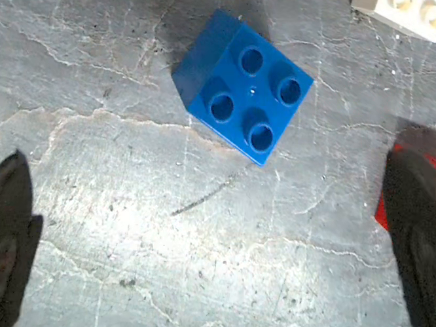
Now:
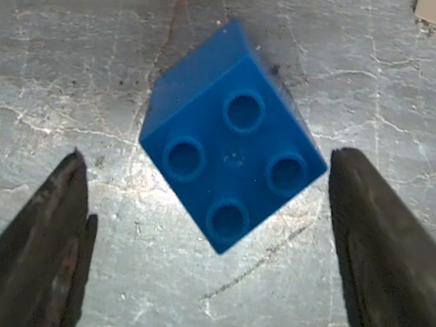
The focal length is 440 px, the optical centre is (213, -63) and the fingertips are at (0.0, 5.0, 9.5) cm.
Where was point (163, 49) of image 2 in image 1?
[170, 8]
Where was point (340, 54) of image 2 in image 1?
[297, 28]
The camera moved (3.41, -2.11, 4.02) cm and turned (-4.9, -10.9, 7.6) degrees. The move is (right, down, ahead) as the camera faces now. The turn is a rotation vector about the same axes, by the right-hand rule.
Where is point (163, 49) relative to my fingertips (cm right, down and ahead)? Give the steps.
Match in image 1: (170, 8)
Lens distortion: small
Without the rotation = (170, 8) rotated by (4.9, 10.9, -7.6) degrees = (261, -31)
Parallax in x = 261 - 163 = 98 px
Pixels from centre = 261 - 213 = 48 px
Depth = (focal length * move right - pixels from centre * move ahead) / parallax = (440 * 3.41 - 48 * 4.02) / 98 = (1500.4 - 192.96) / 98 = 1307.44 / 98 = 13.3 cm
Right of the camera ~ -1.5 cm
Down from the camera ~ 3.2 cm
Offset = (right, down, depth) - fingertips = (-1.5, 3.2, 13.3) - (0.0, 5.0, 9.5) = (-1.5, -1.8, 3.8) cm
Between the fingers? no
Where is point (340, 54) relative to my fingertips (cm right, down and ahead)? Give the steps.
Match in image 1: (297, 28)
Lens distortion: small
Without the rotation = (297, 28) rotated by (4.9, 10.9, -7.6) degrees = (396, -25)
Parallax in y = -25 - 54 = -79 px
Pixels from centre = -25 - (-63) = 38 px
Depth = (focal length * move down - pixels from centre * move ahead) / parallax = (440 * (-2.11) - 38 * 4.02) / (-79) = (-928.4 - 152.76) / (-79) = -1081.16 / (-79) = 13.7 cm
Right of the camera ~ 4.0 cm
Down from the camera ~ 3.4 cm
Offset = (right, down, depth) - fingertips = (4.0, 3.4, 13.7) - (0.0, 5.0, 9.5) = (4.0, -1.6, 4.2) cm
Between the fingers? no
